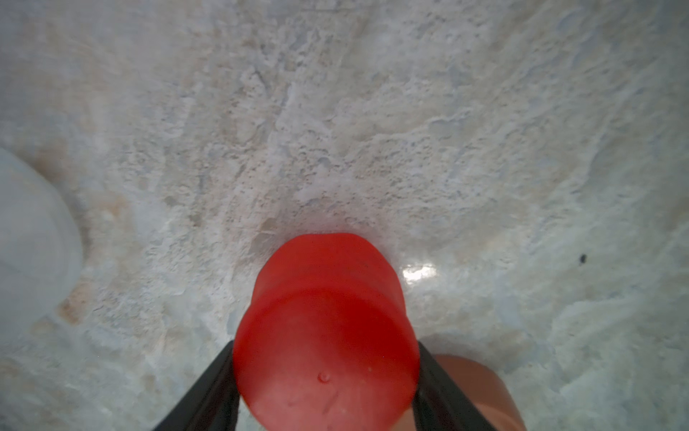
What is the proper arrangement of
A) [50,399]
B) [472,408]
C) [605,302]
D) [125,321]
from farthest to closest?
[50,399] > [125,321] > [605,302] > [472,408]

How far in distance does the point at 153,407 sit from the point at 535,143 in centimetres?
25.2

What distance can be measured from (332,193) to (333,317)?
49mm

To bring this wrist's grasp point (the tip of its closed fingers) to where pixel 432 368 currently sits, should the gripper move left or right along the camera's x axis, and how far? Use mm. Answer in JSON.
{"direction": "right", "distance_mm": 32}

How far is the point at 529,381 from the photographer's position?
132 millimetres

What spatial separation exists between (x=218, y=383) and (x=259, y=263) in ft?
0.169

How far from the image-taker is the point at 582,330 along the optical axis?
119 mm

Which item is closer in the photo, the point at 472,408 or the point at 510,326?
the point at 472,408

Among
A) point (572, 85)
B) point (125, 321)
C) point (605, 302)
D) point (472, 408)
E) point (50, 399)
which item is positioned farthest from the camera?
point (50, 399)

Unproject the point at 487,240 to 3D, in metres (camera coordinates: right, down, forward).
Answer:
(0.070, 0.010, 0.106)

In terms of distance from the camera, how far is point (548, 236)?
10.4 cm

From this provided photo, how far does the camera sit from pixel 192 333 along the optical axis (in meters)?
0.135

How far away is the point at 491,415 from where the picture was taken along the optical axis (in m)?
0.112

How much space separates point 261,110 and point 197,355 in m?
0.134

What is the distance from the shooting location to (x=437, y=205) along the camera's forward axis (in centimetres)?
10.2

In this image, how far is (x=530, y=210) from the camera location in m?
0.101

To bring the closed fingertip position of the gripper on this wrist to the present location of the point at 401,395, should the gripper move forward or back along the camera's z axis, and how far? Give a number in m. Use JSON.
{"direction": "back", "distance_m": 0.018}

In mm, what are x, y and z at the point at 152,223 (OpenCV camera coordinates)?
(-83, 4, 114)

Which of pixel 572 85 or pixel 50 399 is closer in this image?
pixel 572 85

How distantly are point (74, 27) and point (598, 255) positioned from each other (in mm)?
227

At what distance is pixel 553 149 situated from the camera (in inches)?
3.63

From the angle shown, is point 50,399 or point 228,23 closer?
point 228,23

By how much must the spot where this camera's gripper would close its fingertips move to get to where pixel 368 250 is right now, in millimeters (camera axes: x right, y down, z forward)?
(16, -37, 7)

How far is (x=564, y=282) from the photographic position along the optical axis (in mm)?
111

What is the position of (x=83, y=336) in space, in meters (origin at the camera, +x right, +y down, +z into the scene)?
(-0.145, 0.066, 0.142)

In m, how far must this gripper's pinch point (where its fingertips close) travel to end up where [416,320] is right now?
0.051

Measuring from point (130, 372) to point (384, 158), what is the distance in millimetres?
191
